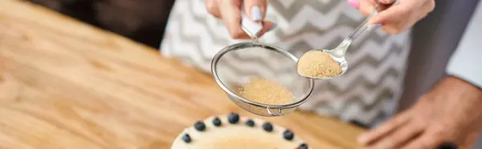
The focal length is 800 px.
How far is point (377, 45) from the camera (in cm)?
117.9
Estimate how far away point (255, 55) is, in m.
1.082
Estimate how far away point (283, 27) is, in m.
1.163
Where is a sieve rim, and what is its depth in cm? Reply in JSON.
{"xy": [267, 47], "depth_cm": 105.3}
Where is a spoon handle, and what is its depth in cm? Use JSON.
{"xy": [364, 26], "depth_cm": 98.2}
